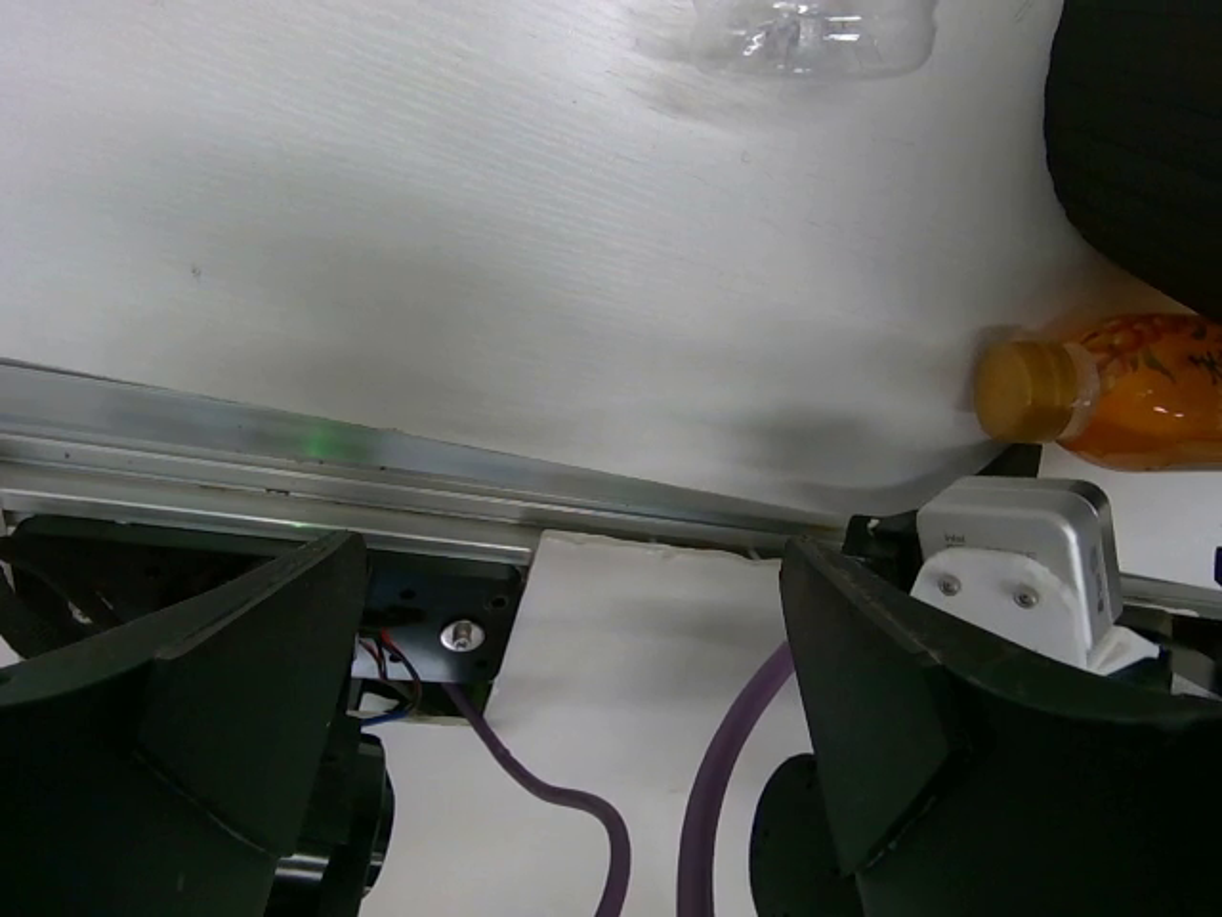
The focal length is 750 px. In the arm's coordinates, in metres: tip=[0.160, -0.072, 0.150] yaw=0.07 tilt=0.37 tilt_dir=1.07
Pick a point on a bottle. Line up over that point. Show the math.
Bottle: at (1127, 392)
Where the gripper would land: (503, 302)
Error right in the picture ≈ 0.220 m
Error up in the picture ≈ -0.030 m
Picture right, in the arm's axes = (cos(yaw), sin(yaw)) = (cos(0.07), sin(0.07)) = (0.998, 0.070)
Picture up, in the arm's axes = (-sin(yaw), cos(yaw)) = (-0.070, 0.998)
Move = error right × picture right + error up × picture up = 0.220 × (0.998, 0.070) + (-0.030) × (-0.070, 0.998) = (0.222, -0.015) m
Target = tip + move = (0.160, -0.072) + (0.222, -0.015) = (0.382, -0.087) m
Length of the move = √(0.222² + (-0.015)²) = 0.223 m
Lined up before moving (within 0.02 m)? 0.223 ≥ 0.02, so no
